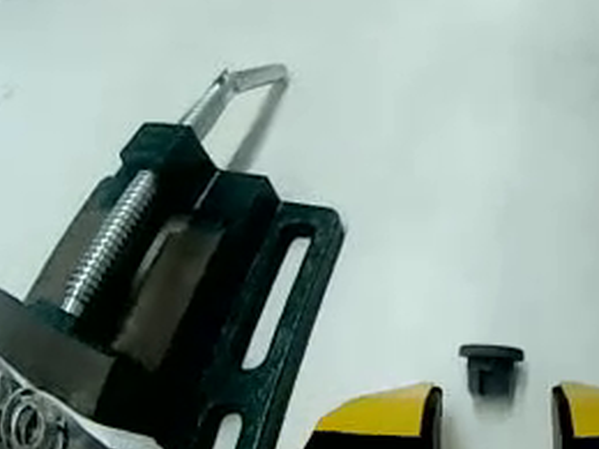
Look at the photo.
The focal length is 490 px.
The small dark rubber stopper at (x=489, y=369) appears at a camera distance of 127 mm.
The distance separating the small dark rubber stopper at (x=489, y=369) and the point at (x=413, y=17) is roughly 241 mm.
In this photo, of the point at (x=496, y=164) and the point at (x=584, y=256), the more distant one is the point at (x=496, y=164).
